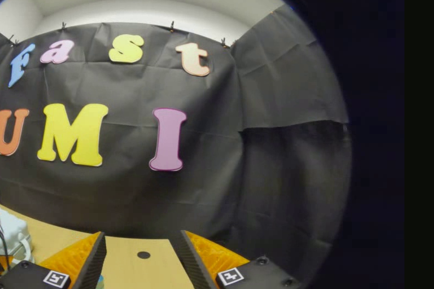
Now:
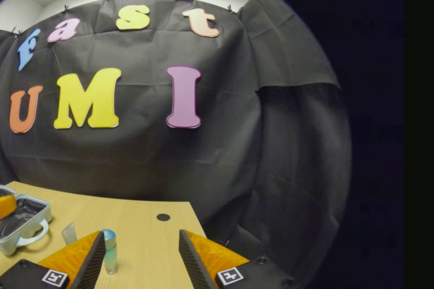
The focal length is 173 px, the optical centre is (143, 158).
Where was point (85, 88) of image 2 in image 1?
[71, 121]
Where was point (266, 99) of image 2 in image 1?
[249, 139]
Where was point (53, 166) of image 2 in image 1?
[34, 198]
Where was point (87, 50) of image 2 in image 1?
[77, 79]
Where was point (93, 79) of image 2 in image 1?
[80, 113]
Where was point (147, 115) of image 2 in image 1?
[131, 157]
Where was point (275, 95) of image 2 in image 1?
[258, 135]
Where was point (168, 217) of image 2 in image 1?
[148, 255]
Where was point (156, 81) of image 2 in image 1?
[142, 122]
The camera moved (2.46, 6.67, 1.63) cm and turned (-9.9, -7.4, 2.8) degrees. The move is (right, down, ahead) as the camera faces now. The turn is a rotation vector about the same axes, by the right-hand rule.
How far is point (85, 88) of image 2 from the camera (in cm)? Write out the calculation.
In image 1: (71, 121)
Lens distortion: too large to triangulate
Depth by eye ≈ 71.7 cm
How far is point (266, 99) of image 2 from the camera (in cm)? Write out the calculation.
In image 1: (249, 139)
Lens distortion: too large to triangulate
Depth by eye ≈ 66.6 cm
